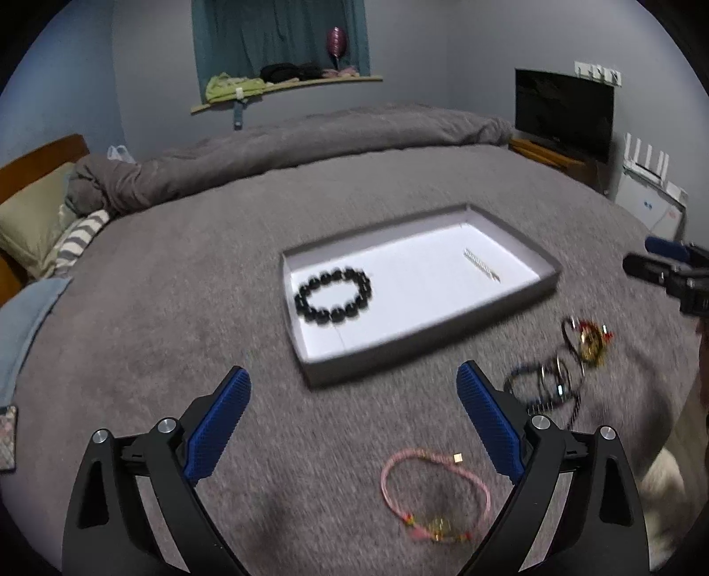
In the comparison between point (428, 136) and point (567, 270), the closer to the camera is point (567, 270).
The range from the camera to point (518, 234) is 30.0 cm.
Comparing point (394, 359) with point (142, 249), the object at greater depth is point (142, 249).
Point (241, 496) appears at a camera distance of 14.0 cm.
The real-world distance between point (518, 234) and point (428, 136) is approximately 67.0 cm.
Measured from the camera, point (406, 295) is 28.7 cm away.
